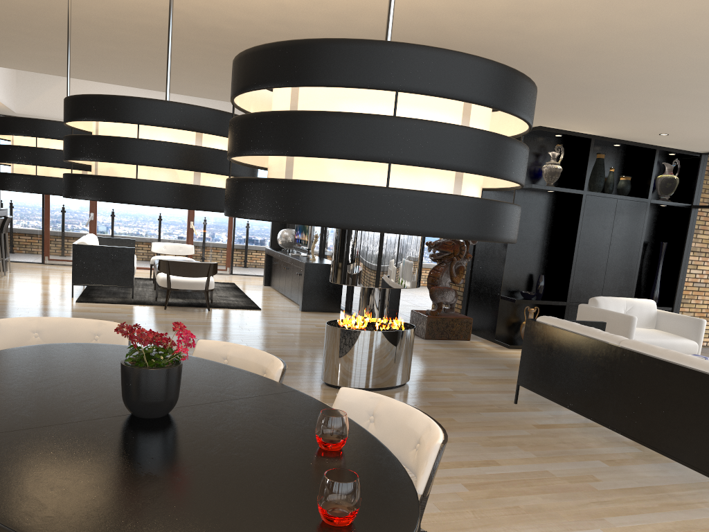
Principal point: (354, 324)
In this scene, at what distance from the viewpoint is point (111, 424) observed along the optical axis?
5.93 feet

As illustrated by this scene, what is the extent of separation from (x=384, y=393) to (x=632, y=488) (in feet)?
6.94

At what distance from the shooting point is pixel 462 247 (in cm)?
796

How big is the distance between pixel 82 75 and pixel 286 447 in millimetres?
6633

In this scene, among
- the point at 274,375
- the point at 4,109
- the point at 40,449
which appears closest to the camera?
the point at 40,449

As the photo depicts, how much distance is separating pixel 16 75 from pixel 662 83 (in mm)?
10626

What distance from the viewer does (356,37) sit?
14.6 ft

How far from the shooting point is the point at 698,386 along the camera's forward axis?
357 cm

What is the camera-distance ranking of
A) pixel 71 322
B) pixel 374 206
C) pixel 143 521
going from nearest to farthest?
pixel 374 206 < pixel 143 521 < pixel 71 322

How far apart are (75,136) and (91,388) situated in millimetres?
923

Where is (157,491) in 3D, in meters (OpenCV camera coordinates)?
(-0.46, 0.39, 1.42)

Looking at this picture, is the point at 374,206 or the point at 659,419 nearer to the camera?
the point at 374,206

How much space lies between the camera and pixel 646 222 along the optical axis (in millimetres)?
8101

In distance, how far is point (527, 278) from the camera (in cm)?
807

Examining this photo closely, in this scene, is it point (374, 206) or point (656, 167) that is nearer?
point (374, 206)

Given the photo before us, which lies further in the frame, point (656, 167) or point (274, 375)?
point (656, 167)

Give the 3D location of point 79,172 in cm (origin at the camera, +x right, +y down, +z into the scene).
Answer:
(-103, -57, 229)

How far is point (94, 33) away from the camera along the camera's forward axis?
504cm

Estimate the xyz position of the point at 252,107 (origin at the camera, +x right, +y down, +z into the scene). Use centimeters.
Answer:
(-20, -42, 119)

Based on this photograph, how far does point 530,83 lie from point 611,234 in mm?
7667

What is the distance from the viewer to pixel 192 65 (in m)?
5.86

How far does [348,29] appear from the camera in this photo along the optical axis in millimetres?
4288

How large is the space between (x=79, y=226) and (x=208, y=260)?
2.57 metres
